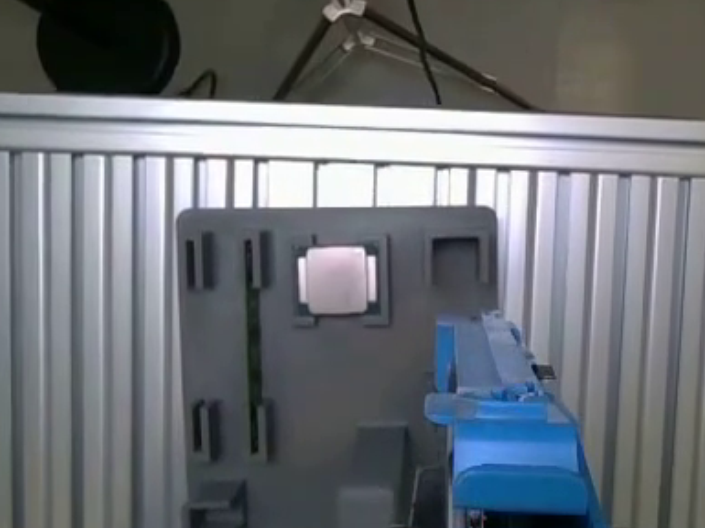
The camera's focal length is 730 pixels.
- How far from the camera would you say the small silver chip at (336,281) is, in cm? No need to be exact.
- The small silver chip at (336,281) sits about 45 cm away.
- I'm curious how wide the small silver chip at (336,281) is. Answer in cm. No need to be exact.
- Approximately 5 cm.
